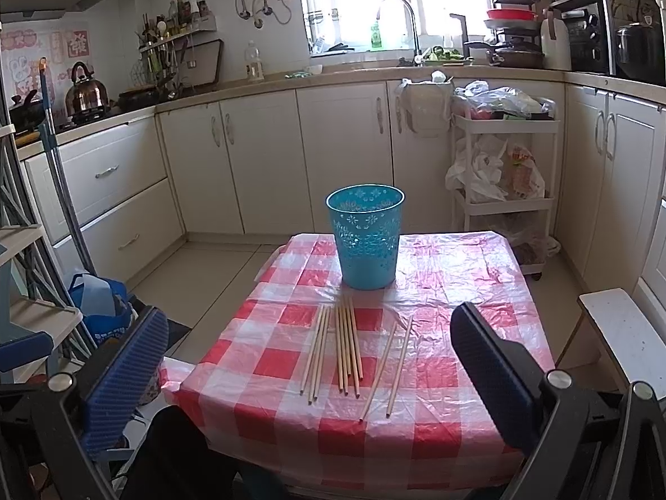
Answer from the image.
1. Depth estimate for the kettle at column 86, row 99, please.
The camera is 54.5 inches from the kettle at column 86, row 99.
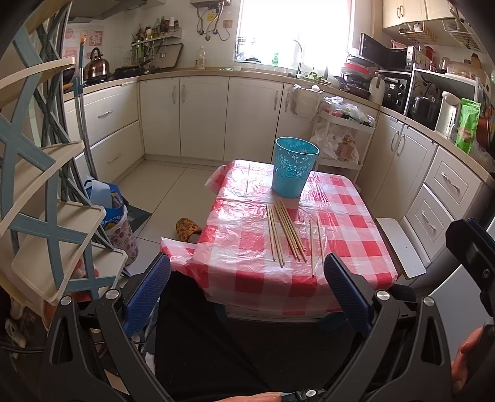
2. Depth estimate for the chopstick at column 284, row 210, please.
The camera is 20.9 inches from the chopstick at column 284, row 210.
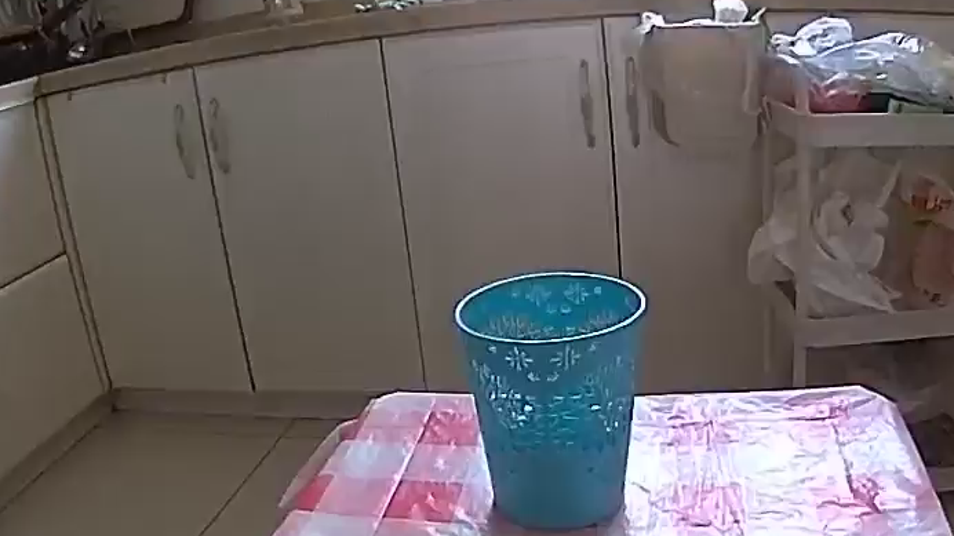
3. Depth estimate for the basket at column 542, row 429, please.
The camera is 22.3 inches from the basket at column 542, row 429.
